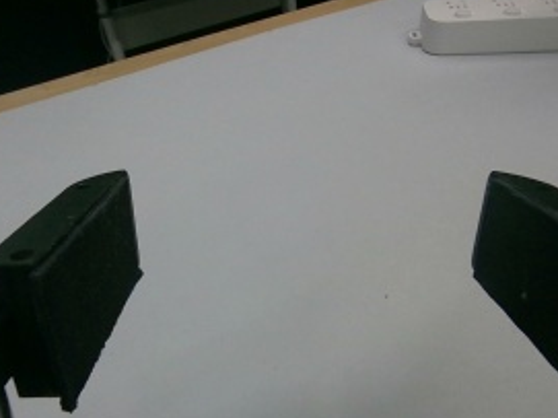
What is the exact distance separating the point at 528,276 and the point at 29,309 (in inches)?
3.59

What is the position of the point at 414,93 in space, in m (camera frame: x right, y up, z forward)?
(0.113, 0.096, 0.373)

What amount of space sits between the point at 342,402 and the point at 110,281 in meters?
0.125

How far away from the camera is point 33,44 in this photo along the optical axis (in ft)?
5.620

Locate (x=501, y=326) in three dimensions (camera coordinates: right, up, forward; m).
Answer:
(0.100, -0.053, 0.200)

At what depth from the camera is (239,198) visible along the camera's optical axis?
289 millimetres

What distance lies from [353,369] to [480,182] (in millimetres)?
155

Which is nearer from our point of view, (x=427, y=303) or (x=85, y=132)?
(x=427, y=303)

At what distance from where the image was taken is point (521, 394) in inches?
6.90

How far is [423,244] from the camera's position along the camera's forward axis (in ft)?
0.797

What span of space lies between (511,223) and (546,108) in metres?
0.298

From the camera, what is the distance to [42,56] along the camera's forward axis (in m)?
1.746

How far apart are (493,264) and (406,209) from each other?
168mm

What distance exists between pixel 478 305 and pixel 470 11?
1.041 feet

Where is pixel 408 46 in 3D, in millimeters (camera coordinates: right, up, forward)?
(130, 163, 452)

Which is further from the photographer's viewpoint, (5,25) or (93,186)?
(5,25)

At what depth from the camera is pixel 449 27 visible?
40.4 cm

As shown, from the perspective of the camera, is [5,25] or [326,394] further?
[5,25]

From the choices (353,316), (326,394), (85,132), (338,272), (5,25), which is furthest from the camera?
(5,25)

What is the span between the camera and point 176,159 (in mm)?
332

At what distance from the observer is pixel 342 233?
0.838 ft

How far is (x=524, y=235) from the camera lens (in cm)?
9.0

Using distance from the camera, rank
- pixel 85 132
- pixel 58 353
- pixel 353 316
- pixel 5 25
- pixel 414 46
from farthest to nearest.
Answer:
pixel 5 25, pixel 414 46, pixel 85 132, pixel 353 316, pixel 58 353
